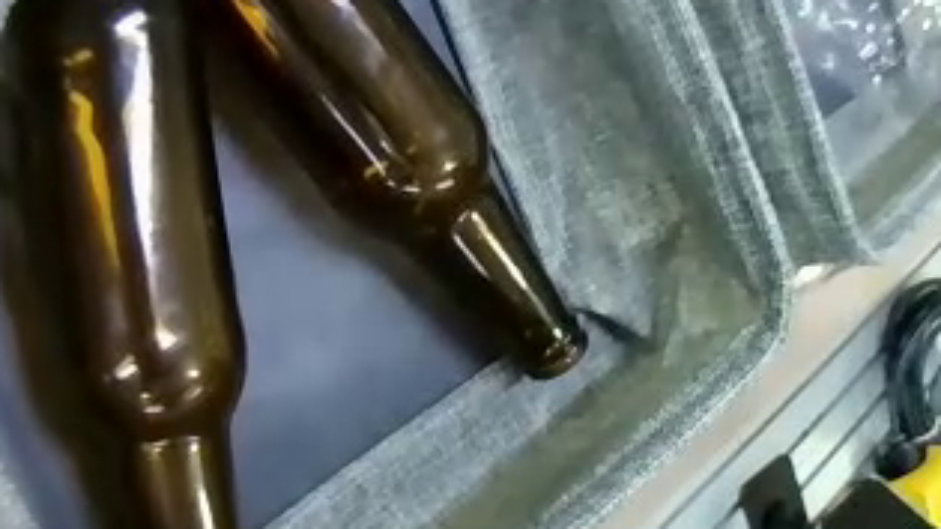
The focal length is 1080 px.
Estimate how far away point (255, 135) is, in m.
0.33
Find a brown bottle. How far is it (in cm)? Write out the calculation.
Pixel: (380, 124)
Edges: (321, 181), (454, 86)
Span in the image = √((454 - 321)² + (181 - 86)²) = 163 px
Physical span ≈ 5.1 cm
Depth = focal length · physical span / span in the image = 1080 · 5.1 / 163 = 33.8 cm
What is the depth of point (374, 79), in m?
0.31
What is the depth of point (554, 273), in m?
0.40
